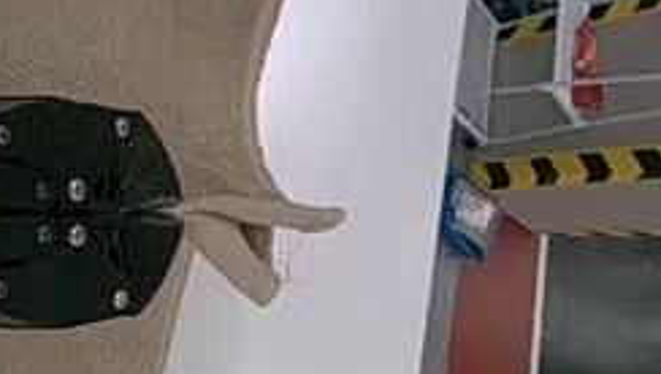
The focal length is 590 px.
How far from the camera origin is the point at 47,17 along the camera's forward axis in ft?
0.932

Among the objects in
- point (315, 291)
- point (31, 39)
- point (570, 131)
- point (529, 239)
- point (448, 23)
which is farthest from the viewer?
point (529, 239)

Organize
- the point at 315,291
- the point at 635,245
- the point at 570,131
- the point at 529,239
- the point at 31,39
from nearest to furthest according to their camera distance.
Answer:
the point at 31,39, the point at 315,291, the point at 570,131, the point at 529,239, the point at 635,245

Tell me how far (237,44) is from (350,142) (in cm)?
14.3

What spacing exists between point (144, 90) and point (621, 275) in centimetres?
469.0

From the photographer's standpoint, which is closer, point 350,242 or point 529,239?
point 350,242

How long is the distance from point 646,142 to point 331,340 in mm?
1870

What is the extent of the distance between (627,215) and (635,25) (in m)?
0.772

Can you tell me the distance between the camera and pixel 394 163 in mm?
488

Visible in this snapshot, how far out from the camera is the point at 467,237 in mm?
2113

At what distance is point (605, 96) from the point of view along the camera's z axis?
205.5cm

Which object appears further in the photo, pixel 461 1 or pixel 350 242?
pixel 461 1

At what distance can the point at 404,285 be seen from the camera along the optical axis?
487 mm

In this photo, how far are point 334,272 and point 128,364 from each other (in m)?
0.166

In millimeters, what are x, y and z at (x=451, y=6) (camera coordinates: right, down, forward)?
(119, -176, 573)

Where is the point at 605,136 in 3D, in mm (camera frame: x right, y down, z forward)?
(974, -178, 2013)

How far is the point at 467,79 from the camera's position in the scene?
224.5 centimetres

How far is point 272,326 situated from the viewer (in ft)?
1.233

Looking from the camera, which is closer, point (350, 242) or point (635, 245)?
point (350, 242)

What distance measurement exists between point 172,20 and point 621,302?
4.675 m

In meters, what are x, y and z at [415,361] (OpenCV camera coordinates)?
(0.073, 0.149, 0.490)

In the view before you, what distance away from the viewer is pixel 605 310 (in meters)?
3.920

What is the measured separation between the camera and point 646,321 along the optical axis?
4886 millimetres
